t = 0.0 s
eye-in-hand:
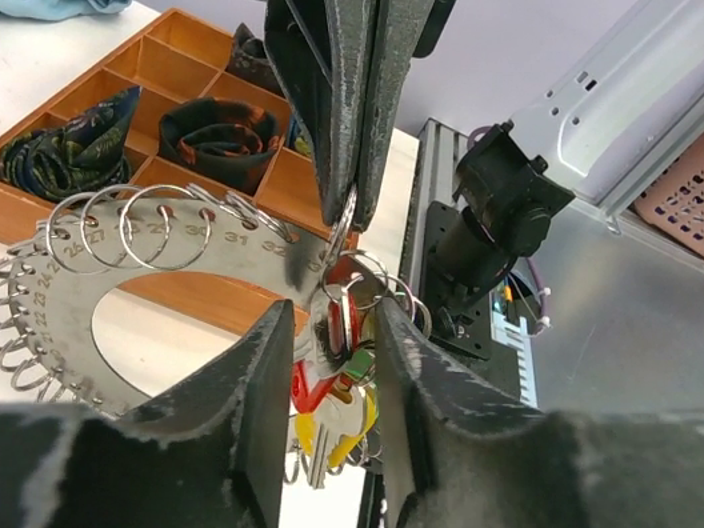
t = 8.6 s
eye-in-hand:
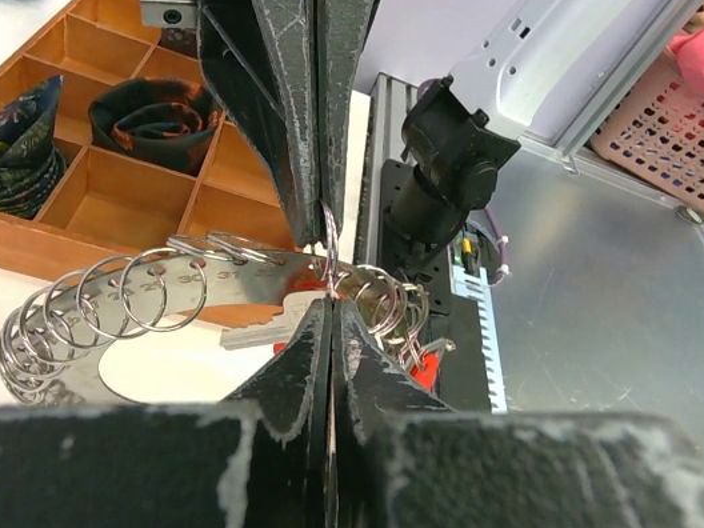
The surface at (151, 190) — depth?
39.2 cm
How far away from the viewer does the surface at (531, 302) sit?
51.9 cm
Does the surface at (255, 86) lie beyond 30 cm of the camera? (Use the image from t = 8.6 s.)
no
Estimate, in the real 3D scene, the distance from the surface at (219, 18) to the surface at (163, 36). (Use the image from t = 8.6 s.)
38.9 cm
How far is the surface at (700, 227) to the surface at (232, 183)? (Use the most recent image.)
70.1 cm
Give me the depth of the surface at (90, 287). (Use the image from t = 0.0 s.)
15.0 cm
